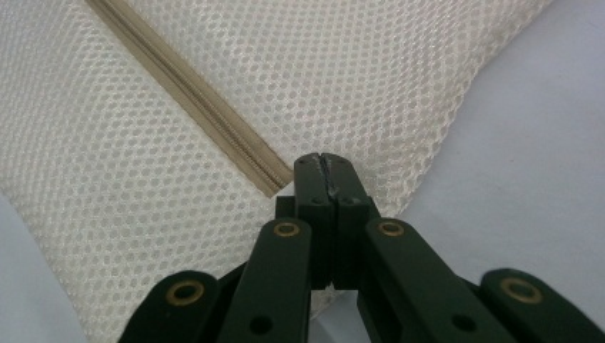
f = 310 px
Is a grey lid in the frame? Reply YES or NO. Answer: NO
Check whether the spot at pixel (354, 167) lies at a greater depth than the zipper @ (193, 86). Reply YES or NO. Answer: NO
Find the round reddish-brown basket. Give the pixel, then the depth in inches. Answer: I don't see any round reddish-brown basket in this image.
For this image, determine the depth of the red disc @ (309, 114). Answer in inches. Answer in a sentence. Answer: There isn't a red disc in this view.
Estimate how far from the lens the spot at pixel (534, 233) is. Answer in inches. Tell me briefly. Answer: Roughly 4.0in.
